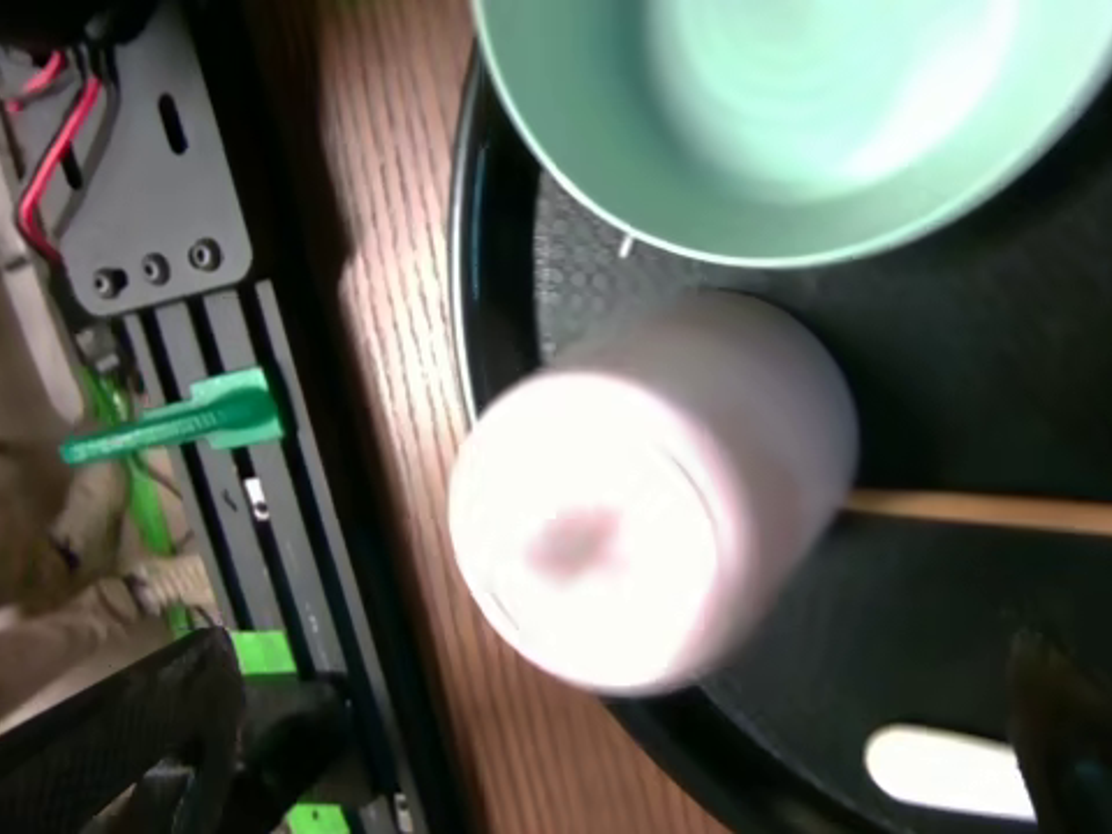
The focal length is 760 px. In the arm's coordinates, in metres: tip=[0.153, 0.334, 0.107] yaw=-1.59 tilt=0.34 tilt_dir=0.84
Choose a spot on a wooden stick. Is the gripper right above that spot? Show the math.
Wooden stick: at (1029, 513)
Spot straight below the gripper: (669, 591)
Offset right in the picture ≈ 0.074 m
Offset up in the picture ≈ -0.008 m (measured parallel to the ground, though from here the point appears above the landing spot)
Picture right, in the arm's axes = (cos(yaw), sin(yaw)) = (cos(-1.59), sin(-1.59)) = (-0.019, -1.000)
Picture up, in the arm's axes = (-sin(yaw), cos(yaw)) = (1.000, -0.019)
Move = offset right × picture right + offset up × picture up = 0.074 × (-0.019, -1.000) + (-0.008) × (1.000, -0.019) = (-0.009, -0.074) m
New position = tip + move = (0.153, 0.334) + (-0.009, -0.074) = (0.144, 0.260) m
Distance to move = √((-0.009)² + (-0.074)²) = 0.075 m
Lined up (within 0.02 m)? 0.075 ≥ 0.02, so no
